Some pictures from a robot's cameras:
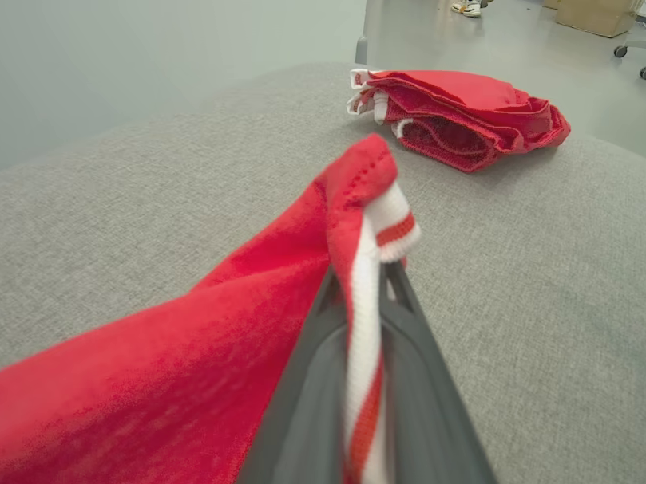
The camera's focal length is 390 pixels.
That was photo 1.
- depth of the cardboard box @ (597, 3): 261.4 cm
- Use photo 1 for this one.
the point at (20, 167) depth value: 28.7 cm
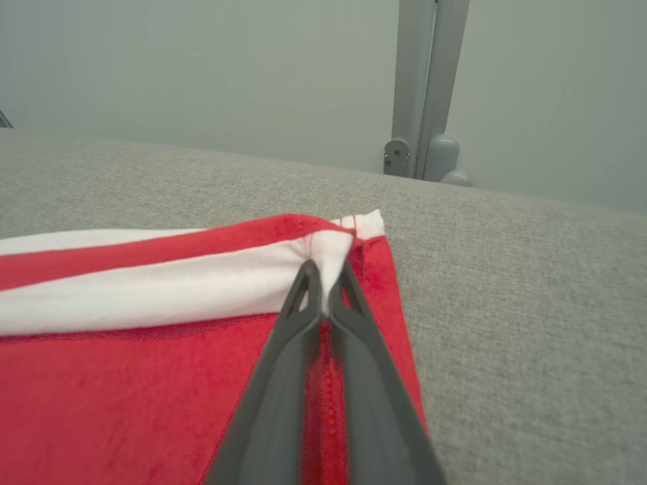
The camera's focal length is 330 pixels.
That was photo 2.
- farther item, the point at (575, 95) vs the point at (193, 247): The point at (575, 95)
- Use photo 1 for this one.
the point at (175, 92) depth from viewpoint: 68.5 cm
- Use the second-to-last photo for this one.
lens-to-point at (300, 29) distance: 85.9 cm
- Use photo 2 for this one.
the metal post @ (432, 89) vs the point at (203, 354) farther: The metal post @ (432, 89)
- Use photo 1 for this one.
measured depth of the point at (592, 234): 25.5 cm
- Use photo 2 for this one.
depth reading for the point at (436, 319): 11.2 cm
